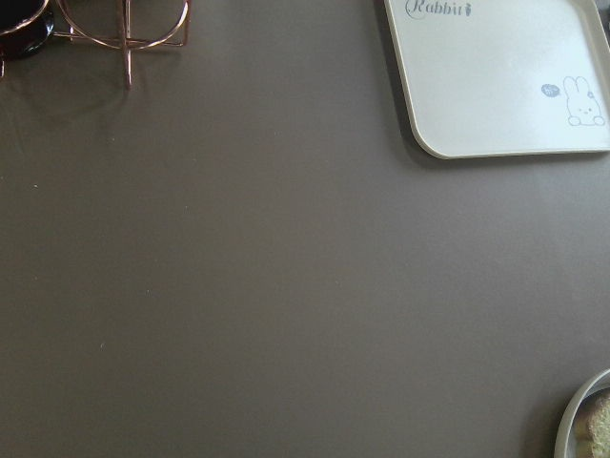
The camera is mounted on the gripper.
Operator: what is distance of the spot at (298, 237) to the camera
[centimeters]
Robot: about 37.5 cm
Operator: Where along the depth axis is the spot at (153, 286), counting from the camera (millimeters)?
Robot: about 330 mm
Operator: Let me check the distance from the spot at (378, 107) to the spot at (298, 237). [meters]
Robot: about 0.157 m
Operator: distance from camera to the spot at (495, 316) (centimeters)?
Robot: about 42.1 cm
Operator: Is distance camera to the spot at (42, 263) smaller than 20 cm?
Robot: no
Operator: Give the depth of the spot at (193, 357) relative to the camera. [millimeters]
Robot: about 328 mm
